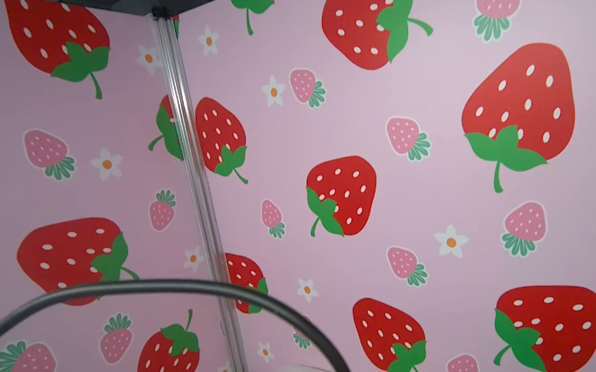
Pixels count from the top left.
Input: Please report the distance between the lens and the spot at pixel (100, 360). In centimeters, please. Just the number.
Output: 80
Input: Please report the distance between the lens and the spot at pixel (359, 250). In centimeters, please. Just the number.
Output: 77
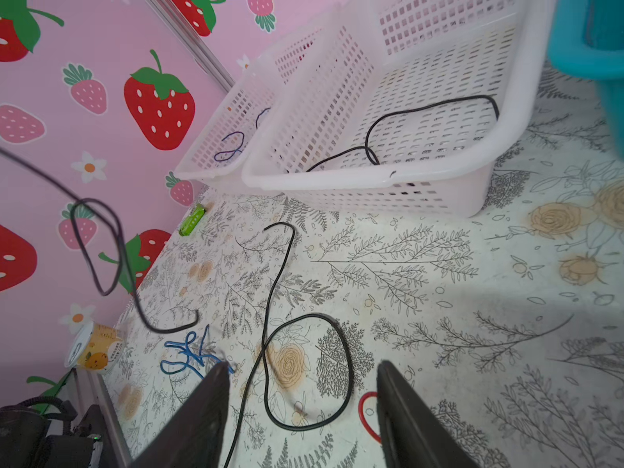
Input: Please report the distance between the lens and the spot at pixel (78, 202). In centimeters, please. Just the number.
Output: 55
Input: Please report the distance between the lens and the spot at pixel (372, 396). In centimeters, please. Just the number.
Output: 21
